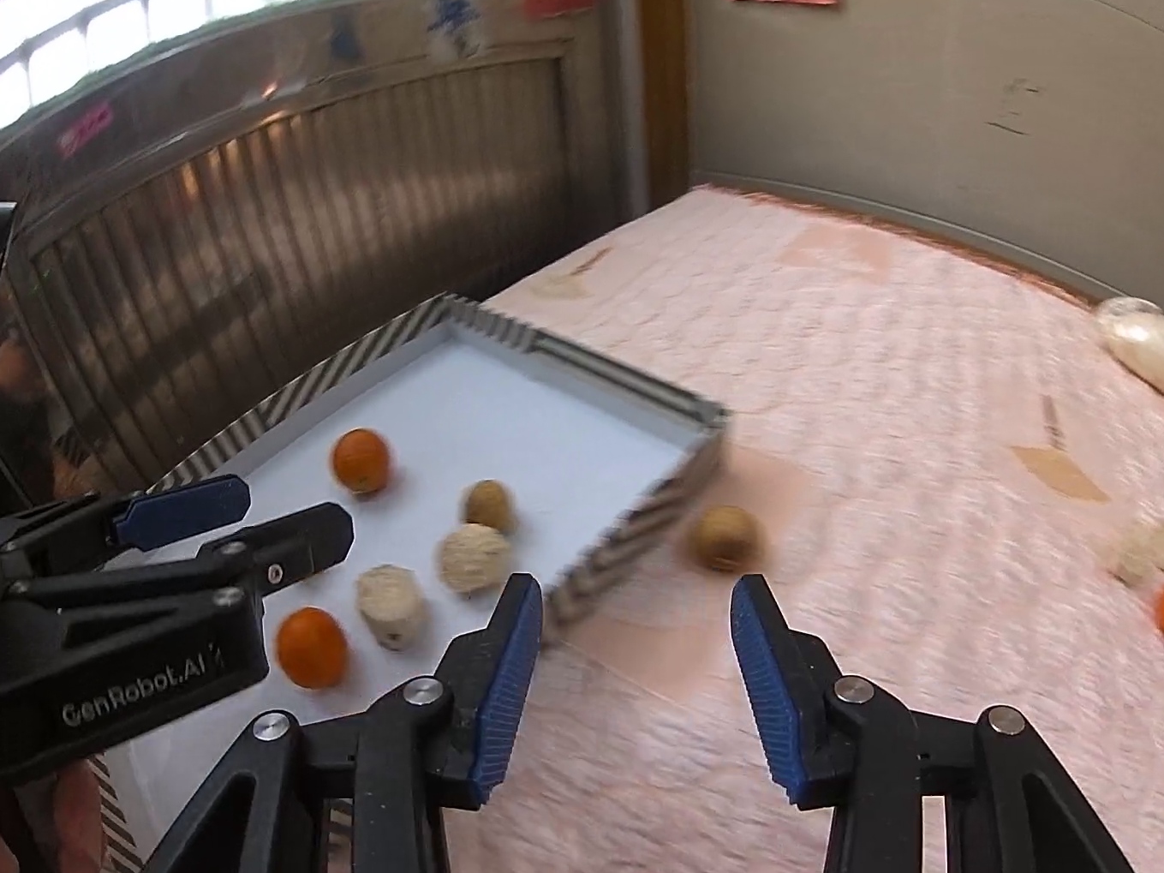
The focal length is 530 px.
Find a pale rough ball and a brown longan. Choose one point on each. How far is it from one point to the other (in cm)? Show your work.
Pale rough ball: pixel (474, 557), depth ≈ 19.5 cm
Brown longan: pixel (725, 535), depth ≈ 19.9 cm
Offset in the image plane ≈ 9.6 cm
Depth offset = 19.9 − 19.5 = 0.4 cm
Straight-line distance = √(offset in the image plane² + depth offset²) = √(9.6² + 0.4²) = 9.6 cm
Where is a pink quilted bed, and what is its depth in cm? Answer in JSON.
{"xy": [924, 397], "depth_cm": 28.8}
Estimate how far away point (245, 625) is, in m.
0.076
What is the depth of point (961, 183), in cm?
53.0
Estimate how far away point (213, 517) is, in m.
0.148
